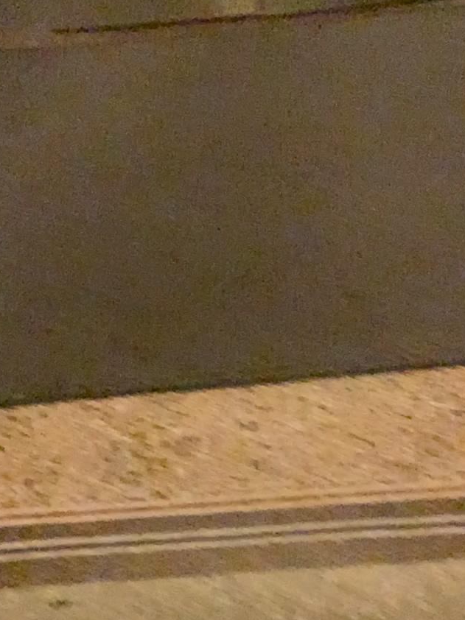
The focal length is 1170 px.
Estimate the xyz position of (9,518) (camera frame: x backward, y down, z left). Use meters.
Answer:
(-2.93, 0.53, 0.56)

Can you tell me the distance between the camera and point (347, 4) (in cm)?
469

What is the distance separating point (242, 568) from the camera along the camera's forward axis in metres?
2.71

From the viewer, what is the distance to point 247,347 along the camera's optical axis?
131 inches

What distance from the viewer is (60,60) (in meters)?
4.64

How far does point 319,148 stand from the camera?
4.03m

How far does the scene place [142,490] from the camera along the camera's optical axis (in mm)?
2969

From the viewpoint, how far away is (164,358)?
3312mm

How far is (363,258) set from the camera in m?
3.55

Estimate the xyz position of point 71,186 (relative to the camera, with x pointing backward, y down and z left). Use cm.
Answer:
(-399, -42, 55)

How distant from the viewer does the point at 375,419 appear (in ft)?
10.1
